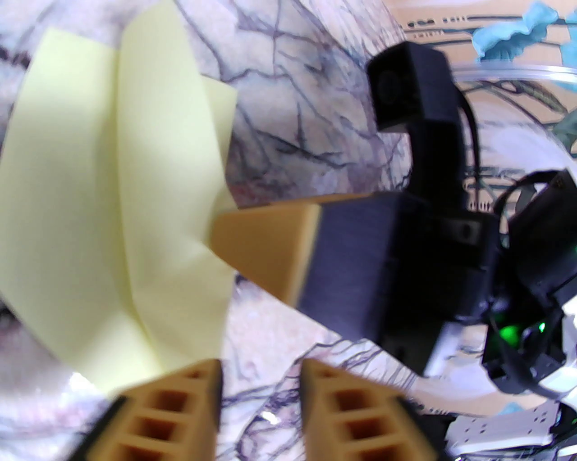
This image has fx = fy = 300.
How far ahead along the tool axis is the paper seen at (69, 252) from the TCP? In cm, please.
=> 1.7 centimeters from the fingertips.
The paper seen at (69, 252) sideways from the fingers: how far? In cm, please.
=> 6.2 centimeters to the left to line up with the paper seen at (69, 252).
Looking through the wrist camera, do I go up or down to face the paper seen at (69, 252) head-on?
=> Up.
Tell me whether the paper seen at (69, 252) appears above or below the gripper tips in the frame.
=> In the frame, the paper seen at (69, 252) is above the gripper tips.
